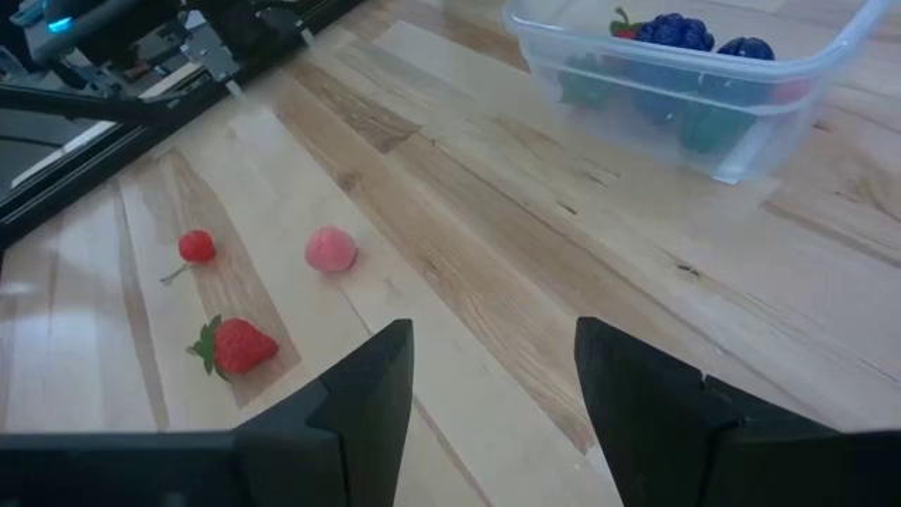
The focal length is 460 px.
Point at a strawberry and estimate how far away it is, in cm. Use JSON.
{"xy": [232, 347], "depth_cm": 27.1}
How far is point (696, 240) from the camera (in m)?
0.238
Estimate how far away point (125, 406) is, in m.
0.303
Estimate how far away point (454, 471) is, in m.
0.211
